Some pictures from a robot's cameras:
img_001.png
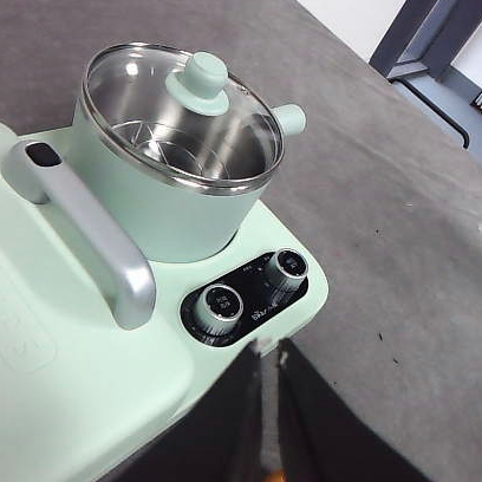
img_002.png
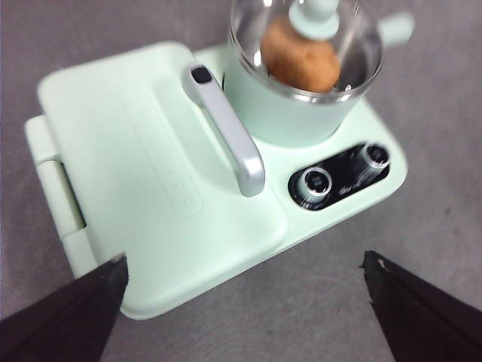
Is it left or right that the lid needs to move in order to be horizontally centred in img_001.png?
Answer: right
